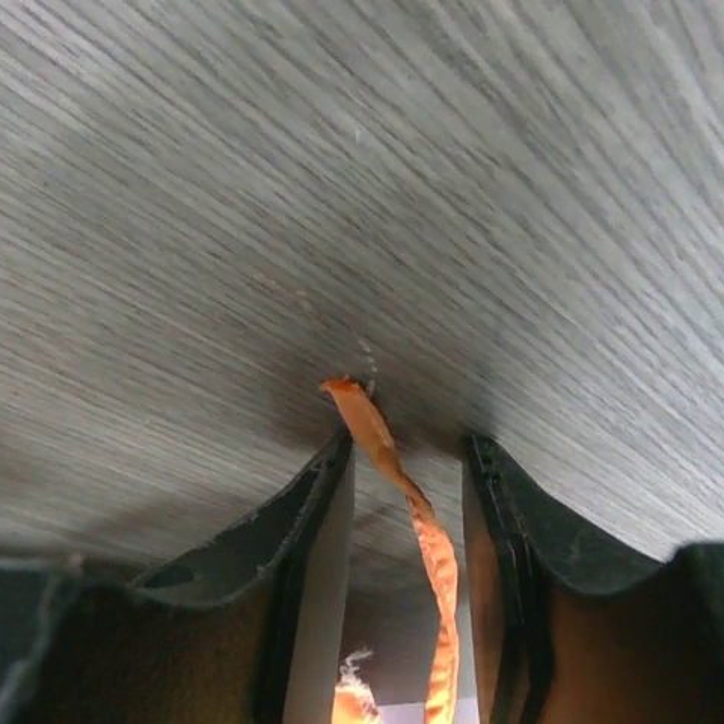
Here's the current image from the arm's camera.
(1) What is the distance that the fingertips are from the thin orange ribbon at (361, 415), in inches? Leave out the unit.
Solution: 0.9
